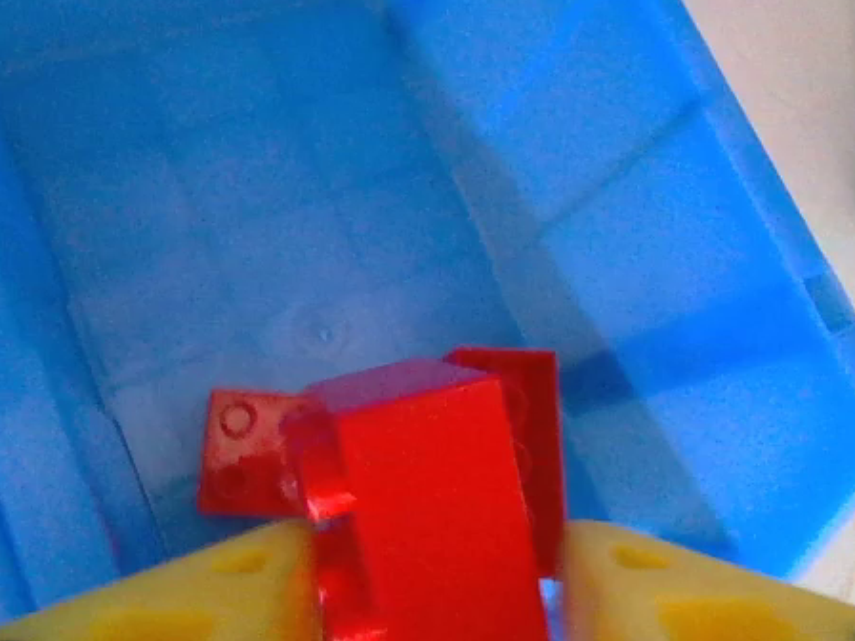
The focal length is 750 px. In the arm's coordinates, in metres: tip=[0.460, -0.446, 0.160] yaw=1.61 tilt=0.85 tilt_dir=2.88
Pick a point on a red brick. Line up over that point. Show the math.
Red brick: at (417, 475)
Spot straight below the gripper: (439, 560)
Offset right in the image ≈ -0.007 m
Offset up in the image ≈ 0.009 m
Image right, in the arm's axes = (cos(yaw), sin(yaw)) = (cos(1.61), sin(1.61)) = (-0.039, 0.999)
Image up, in the arm's axes = (-sin(yaw), cos(yaw)) = (-0.999, -0.039)
Move = offset right × image right + offset up × image up = -0.007 × (-0.039, 0.999) + 0.009 × (-0.999, -0.039) = (-0.009, -0.007) m
Goal = tip + move = (0.460, -0.446) + (-0.009, -0.007) = (0.451, -0.453) m
Length of the move = √((-0.009)² + (-0.007)²) = 0.011 m
Lined up already (within 0.02 m)? 0.011 < 0.02, so yes
